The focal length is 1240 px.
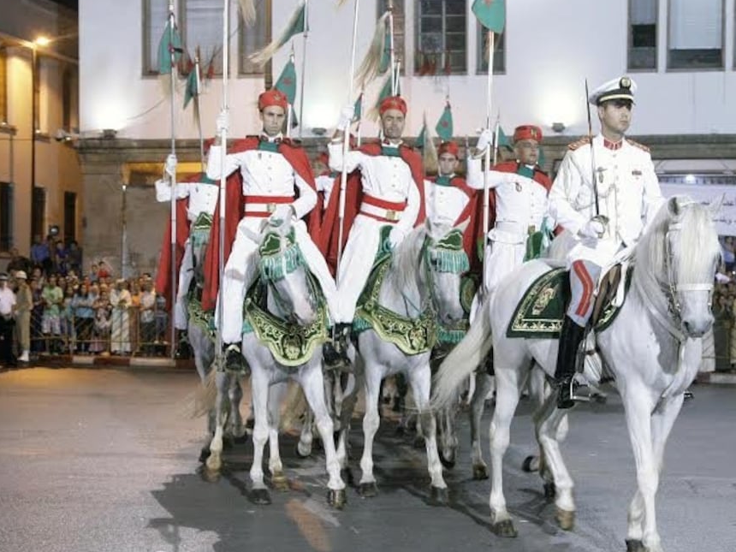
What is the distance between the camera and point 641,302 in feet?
26.7

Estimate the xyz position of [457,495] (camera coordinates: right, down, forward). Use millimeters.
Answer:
(770, 1886, 10666)

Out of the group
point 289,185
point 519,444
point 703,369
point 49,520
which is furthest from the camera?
point 703,369

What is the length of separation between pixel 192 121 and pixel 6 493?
19.2 metres

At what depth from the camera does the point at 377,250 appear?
1159 cm

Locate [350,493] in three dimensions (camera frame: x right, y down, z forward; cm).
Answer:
(-15, 188, 1074)

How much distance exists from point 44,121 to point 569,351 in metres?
34.9

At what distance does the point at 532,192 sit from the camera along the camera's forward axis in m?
13.1

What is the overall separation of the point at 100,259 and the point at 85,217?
106cm

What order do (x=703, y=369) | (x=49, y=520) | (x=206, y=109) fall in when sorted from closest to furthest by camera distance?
(x=49, y=520), (x=703, y=369), (x=206, y=109)

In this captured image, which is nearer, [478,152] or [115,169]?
[478,152]

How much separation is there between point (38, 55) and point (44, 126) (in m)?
2.28

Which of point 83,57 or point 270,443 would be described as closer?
point 270,443

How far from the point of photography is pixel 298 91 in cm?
2746

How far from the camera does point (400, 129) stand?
463 inches

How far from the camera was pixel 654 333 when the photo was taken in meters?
8.04

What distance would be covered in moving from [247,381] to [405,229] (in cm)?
1054

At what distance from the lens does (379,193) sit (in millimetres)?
11799

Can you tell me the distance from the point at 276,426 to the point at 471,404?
1.93 metres

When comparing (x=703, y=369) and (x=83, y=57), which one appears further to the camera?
(x=83, y=57)

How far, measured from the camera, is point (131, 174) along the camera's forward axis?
100 feet

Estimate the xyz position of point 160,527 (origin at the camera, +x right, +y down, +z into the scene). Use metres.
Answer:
(-1.53, 1.85, 9.22)

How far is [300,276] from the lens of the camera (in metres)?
10.1
